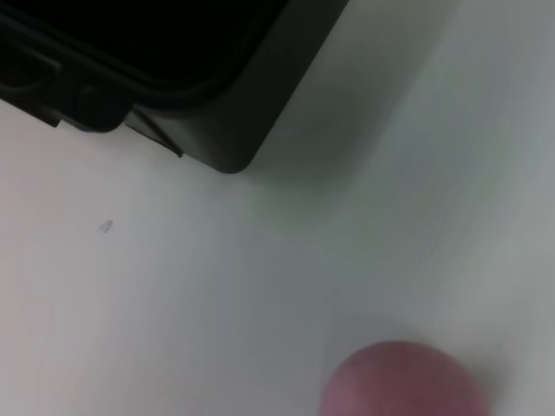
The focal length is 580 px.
1. How far does the surface at (477, 196) lie from the point of view of this shot in mm? Format: JSON
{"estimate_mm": 223}
2. distance the surface at (178, 240) and the surface at (105, 353)
I need it in mm. Format: JSON
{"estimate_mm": 50}
3. Quick check: how far is the surface at (463, 232) from the surface at (477, 196) in mm? Format: JSON
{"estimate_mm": 15}
4. Estimate how far the surface at (310, 273) lies from the surface at (58, 66) in the physical scene. I need it in mm. Format: JSON
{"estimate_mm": 122}
